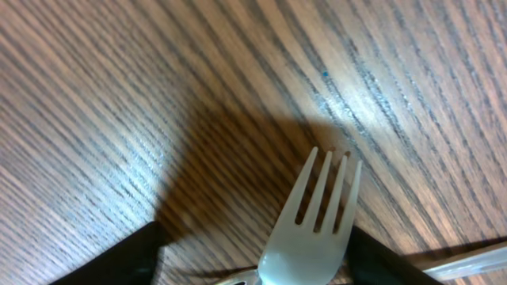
To line the gripper up with the white fork in its own frame, it must move 5 millimeters down.
